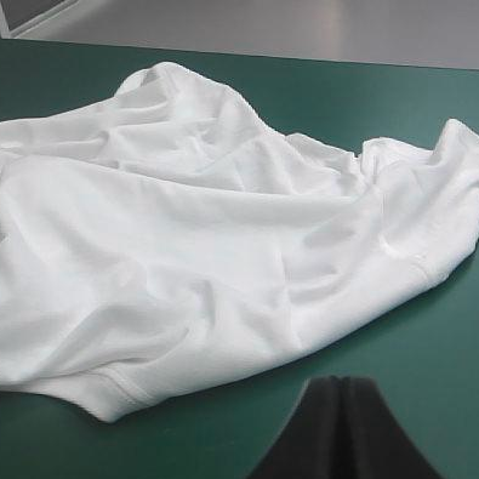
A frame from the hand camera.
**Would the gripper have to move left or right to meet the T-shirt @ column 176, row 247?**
Confirmed: left.

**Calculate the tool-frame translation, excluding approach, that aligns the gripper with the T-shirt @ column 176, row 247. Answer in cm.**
It's 10.9cm to the left and 6.4cm down in the gripper's frame.

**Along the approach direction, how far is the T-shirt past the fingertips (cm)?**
Still 29.0cm.

